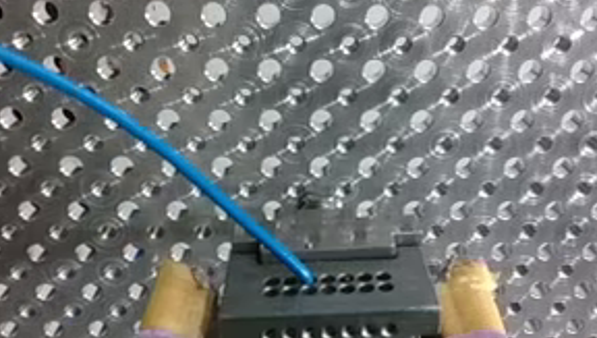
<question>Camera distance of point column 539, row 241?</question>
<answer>32 centimetres.</answer>
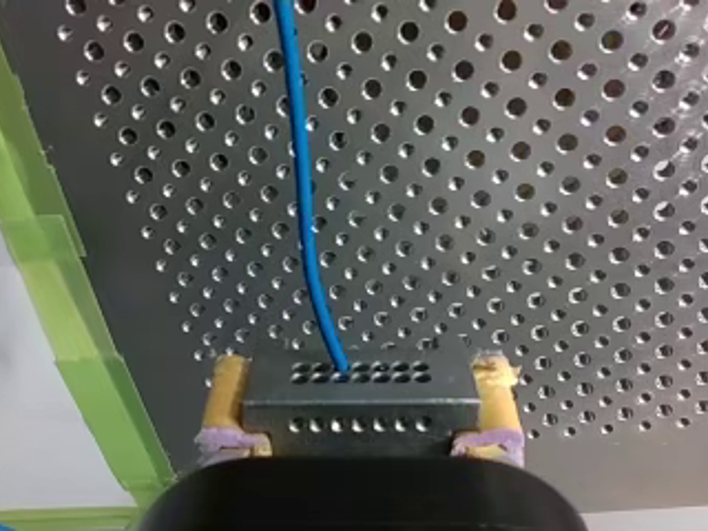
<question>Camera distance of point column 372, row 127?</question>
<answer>30 centimetres.</answer>
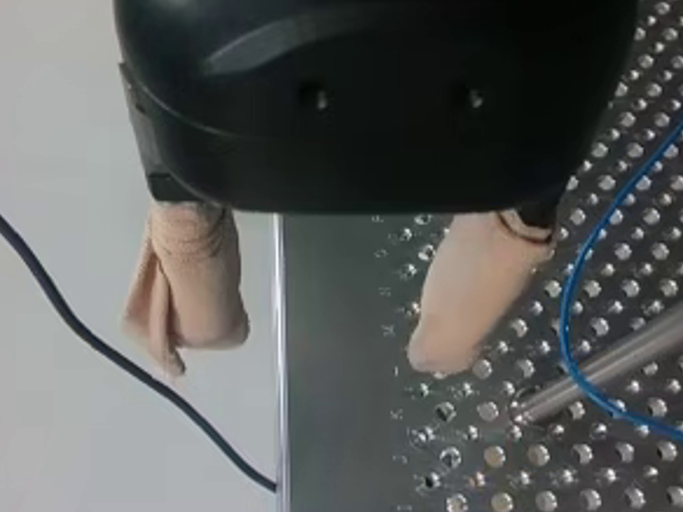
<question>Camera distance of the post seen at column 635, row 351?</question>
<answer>24 centimetres.</answer>
